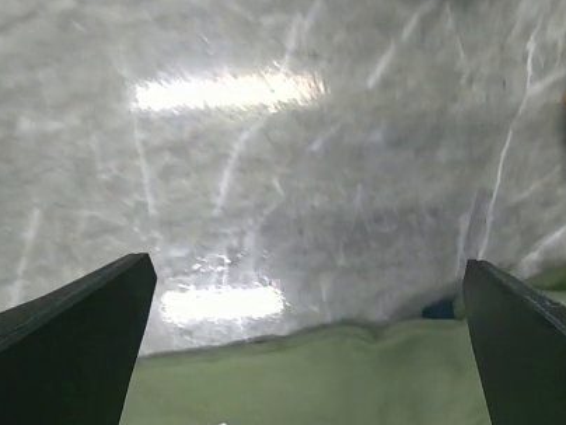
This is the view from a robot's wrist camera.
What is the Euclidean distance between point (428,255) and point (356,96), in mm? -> 93 mm
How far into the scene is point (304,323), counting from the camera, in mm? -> 301 mm
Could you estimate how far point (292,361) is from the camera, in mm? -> 295 mm
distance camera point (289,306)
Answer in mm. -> 300 mm
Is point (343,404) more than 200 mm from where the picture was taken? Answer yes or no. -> yes
